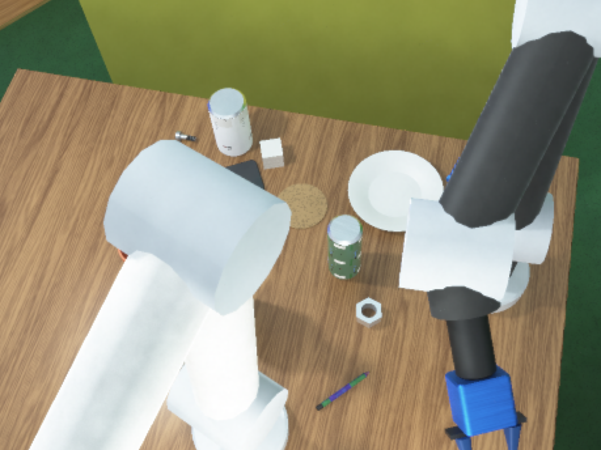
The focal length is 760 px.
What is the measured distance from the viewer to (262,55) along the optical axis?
68.81 inches

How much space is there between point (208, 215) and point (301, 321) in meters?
0.65

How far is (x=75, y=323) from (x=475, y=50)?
0.96 m

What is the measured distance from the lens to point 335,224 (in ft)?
3.77

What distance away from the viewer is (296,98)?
186.2 centimetres

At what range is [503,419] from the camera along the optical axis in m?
0.85

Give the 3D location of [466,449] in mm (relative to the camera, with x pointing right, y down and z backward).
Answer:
(189, 255, -868)

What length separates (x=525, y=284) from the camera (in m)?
1.20

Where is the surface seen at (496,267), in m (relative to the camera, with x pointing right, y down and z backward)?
(0.203, 0.044, -0.796)

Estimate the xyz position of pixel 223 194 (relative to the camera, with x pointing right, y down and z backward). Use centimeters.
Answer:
(-6.2, -2.5, -60.5)

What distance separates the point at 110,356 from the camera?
0.61m

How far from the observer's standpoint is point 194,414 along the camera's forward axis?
95.8 cm

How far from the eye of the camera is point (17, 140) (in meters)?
1.42

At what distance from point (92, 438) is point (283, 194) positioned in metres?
0.77

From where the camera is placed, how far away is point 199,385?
0.86m
